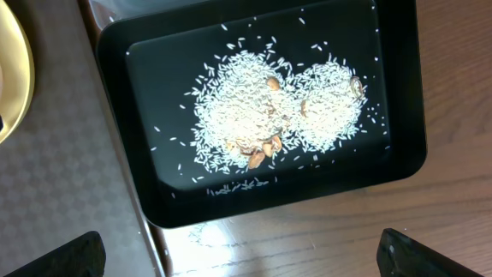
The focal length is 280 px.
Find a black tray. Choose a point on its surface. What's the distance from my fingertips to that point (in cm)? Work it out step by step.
Where the fingertips would meet: pixel (234, 255), depth ≈ 9.5 cm
Black tray: pixel (157, 47), depth ≈ 26.7 cm
Forward = object depth - fingertip depth = 26.7 - 9.5 = 17.2 cm
Right of the fingertips ≈ -7.5 cm
Down from the fingertips ≈ -13.6 cm
Straight-line distance = √(forward² + right² + down²) = √(17.2² + (-7.5)² + (-13.6)²) = 23.2 cm
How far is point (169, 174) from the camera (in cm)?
29.1
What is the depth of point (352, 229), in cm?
31.4
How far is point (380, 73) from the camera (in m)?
0.280
